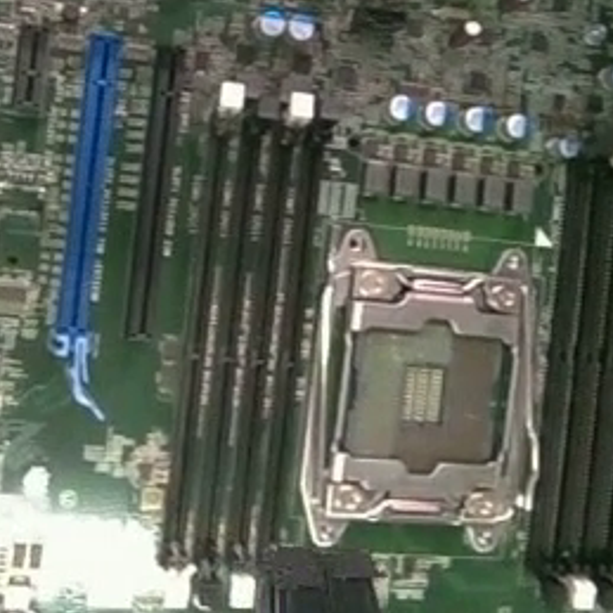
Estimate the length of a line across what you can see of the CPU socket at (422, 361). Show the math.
Actual size ≈ 8.4 cm
Edges: (417, 522), (425, 266)
Apparent size = sqrt((425 - 417)^2 + (522 - 266)^2) = 256 px
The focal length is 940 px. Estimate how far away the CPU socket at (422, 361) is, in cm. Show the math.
Distance = focal length * actual size / apparent size = 940 * 8.4 / 256 = 30.8 cm
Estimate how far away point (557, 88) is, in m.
0.320
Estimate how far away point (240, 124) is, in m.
0.292
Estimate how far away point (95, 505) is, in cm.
28.6
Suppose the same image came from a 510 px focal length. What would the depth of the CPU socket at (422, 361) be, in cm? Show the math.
Distance = focal length * actual size / apparent size = 510 * 8.4 / 256 = 16.7 cm
